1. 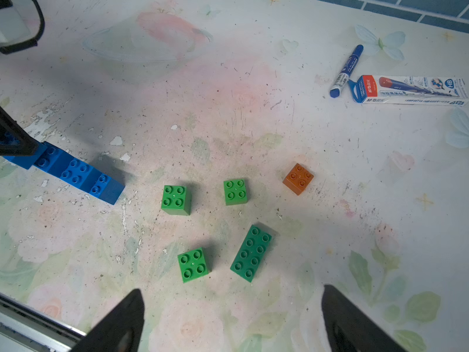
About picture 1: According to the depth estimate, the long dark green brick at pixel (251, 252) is 26 centimeters from the camera.
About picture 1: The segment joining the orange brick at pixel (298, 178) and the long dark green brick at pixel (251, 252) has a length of 12 centimeters.
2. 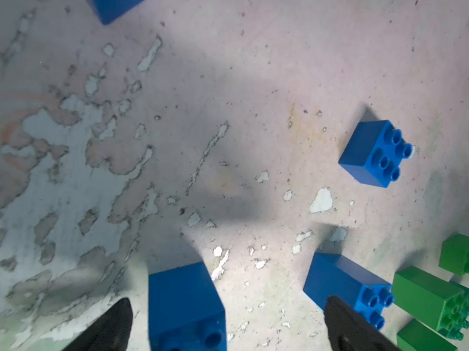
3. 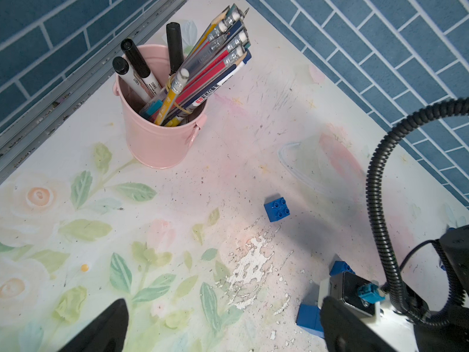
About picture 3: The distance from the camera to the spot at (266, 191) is 36 centimeters.
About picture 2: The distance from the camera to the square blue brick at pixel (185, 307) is 8 centimeters.
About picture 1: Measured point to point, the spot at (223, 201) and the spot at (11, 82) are 47 centimeters apart.
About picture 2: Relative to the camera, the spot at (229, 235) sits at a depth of 12 centimeters.
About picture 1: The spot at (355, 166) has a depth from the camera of 33 centimeters.
